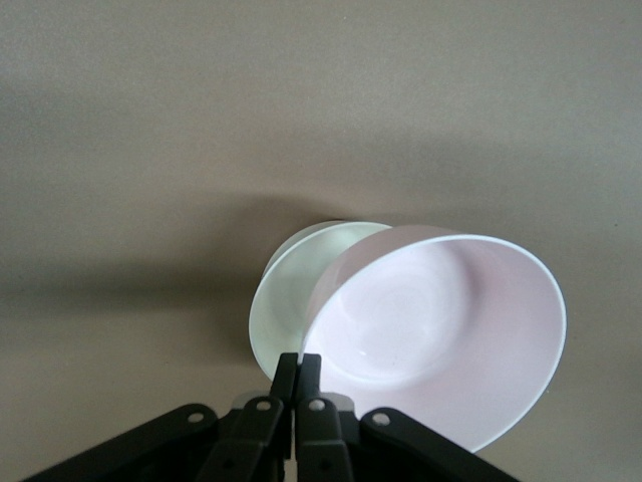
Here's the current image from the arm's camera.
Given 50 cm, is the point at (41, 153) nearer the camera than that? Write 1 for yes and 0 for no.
1
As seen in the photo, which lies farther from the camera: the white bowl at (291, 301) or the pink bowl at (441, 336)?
The white bowl
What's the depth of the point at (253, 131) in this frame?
~22.0 cm
